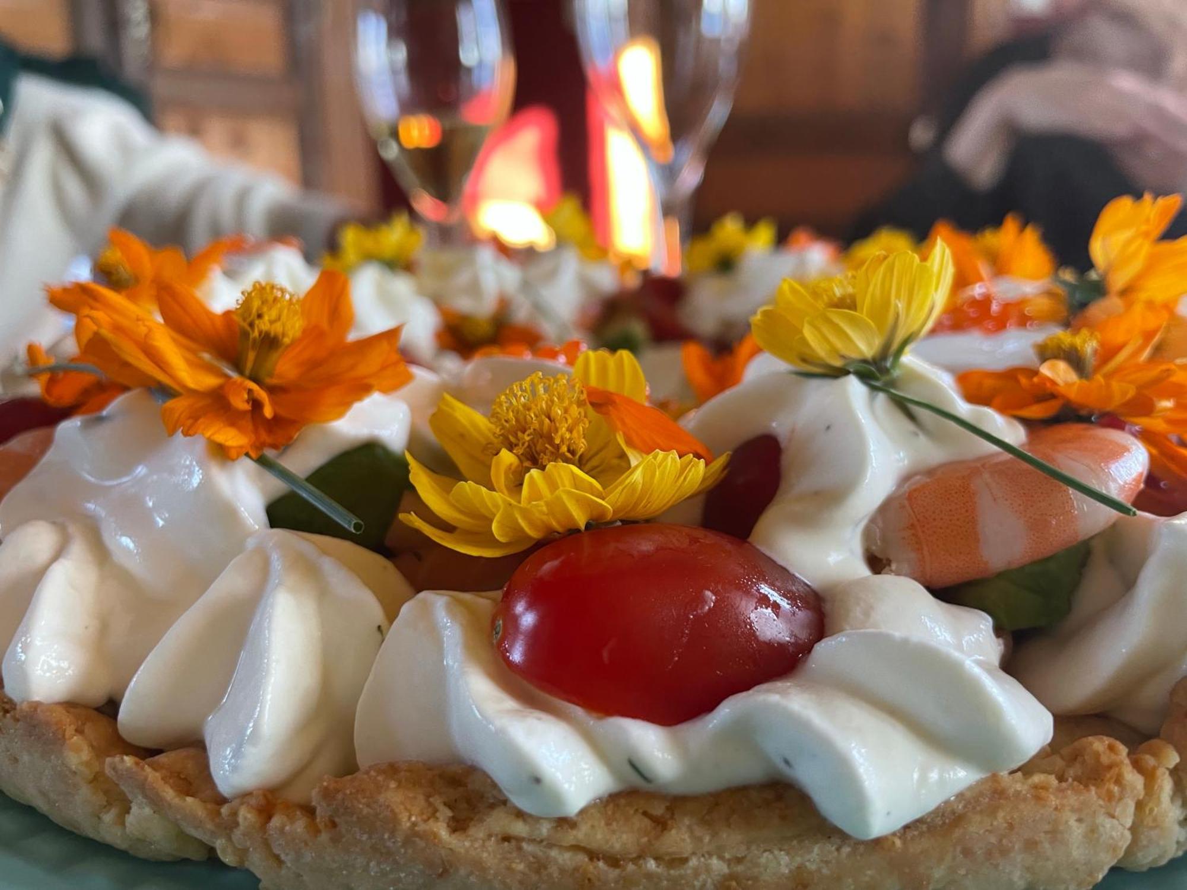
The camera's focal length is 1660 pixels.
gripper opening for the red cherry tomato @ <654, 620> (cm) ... 2
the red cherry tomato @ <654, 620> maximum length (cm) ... 3
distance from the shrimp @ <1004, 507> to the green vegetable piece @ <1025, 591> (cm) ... 1
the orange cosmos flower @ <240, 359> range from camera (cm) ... 19
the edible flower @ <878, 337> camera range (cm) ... 18
